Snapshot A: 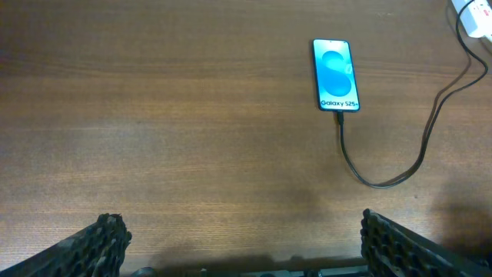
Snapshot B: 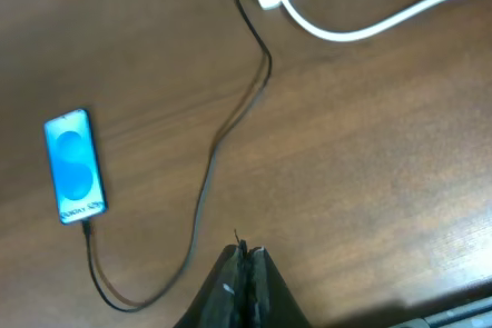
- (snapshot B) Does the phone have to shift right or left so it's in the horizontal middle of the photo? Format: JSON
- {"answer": "right"}
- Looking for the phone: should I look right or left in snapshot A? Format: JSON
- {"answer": "right"}
